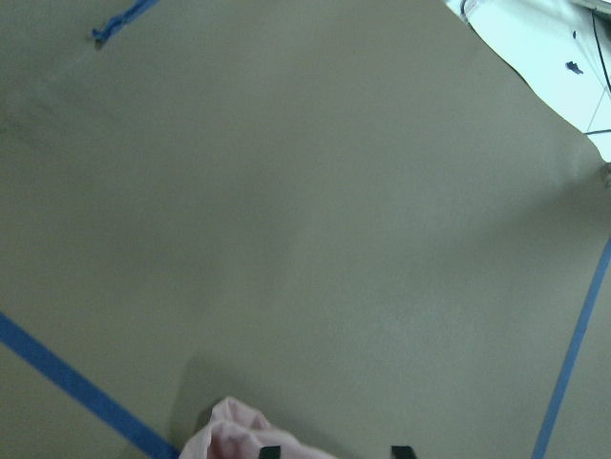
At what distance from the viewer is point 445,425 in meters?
0.29

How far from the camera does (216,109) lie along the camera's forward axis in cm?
28.9

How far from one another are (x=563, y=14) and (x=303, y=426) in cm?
68.8

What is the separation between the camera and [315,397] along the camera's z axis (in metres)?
0.26

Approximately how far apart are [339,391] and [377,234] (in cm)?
10.7

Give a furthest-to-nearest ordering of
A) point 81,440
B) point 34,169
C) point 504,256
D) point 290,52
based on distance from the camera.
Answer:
1. point 504,256
2. point 290,52
3. point 34,169
4. point 81,440

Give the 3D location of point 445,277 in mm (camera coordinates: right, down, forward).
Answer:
(100, 33, 319)

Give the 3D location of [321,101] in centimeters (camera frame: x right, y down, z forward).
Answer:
(1.1, -9.4, 32.0)

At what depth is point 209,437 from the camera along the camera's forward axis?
8.83 inches

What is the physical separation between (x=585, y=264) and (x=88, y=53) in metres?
0.41

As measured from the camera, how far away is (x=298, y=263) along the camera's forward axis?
28.2 centimetres

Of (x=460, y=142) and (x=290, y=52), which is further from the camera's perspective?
(x=460, y=142)

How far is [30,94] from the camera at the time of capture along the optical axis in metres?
0.25

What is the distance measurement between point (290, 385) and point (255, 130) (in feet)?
0.53

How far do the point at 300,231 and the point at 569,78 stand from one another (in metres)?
0.53

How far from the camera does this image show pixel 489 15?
580mm

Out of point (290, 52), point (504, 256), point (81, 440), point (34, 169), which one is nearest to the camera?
point (81, 440)

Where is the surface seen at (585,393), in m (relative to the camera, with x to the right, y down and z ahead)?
(0.214, 0.123, 0.337)

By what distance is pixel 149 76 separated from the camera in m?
0.28

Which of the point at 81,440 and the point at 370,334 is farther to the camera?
the point at 370,334

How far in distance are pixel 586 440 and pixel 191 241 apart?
0.32 meters

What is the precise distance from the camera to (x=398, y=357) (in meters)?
0.29

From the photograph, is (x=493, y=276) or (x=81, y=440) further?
(x=493, y=276)
